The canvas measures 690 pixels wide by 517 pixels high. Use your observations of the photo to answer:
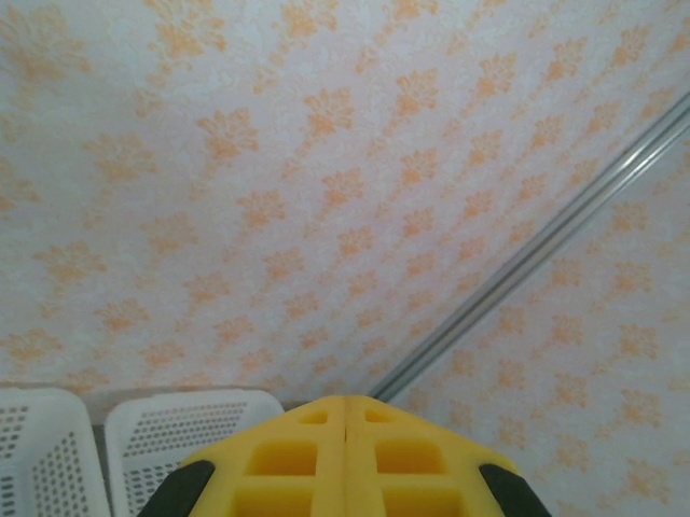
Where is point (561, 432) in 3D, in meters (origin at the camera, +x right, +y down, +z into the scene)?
(0.344, 0.269, 0.654)

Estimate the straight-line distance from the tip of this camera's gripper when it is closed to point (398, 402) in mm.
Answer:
833

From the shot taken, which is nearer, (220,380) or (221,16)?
(221,16)

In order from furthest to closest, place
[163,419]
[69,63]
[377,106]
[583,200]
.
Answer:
[583,200] → [163,419] → [377,106] → [69,63]

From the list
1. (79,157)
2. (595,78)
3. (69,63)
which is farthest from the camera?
(595,78)

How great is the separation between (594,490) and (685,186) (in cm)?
45.9

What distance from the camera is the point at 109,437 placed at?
0.481 meters

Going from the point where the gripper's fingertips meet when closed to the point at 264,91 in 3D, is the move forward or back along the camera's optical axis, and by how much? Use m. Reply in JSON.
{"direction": "forward", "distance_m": 0.266}

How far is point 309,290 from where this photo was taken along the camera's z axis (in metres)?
0.576

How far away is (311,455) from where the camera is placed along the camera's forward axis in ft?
0.236

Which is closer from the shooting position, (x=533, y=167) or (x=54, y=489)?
(x=54, y=489)

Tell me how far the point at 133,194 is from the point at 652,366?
2.277 feet

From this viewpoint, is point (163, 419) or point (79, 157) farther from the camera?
point (163, 419)

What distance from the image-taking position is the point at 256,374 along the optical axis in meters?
0.669

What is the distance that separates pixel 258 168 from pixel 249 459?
0.370 m

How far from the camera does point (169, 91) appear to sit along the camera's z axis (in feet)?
1.080

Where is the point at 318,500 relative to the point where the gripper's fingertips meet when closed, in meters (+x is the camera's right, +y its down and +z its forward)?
(-0.004, -0.003, -0.038)

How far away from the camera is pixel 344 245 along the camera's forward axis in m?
0.539

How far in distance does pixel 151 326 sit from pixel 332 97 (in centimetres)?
33.5

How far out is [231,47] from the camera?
0.325m

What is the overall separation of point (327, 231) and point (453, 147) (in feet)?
0.583

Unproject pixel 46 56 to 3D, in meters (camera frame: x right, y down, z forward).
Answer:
(-0.197, -0.137, 0.283)

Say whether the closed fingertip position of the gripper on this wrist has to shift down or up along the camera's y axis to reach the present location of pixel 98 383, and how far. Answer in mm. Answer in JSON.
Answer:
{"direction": "down", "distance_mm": 123}

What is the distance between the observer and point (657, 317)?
0.599 meters

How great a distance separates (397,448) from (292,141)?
1.205 ft

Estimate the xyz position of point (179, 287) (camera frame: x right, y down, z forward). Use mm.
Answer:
(-180, 31, 475)

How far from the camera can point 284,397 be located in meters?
0.763
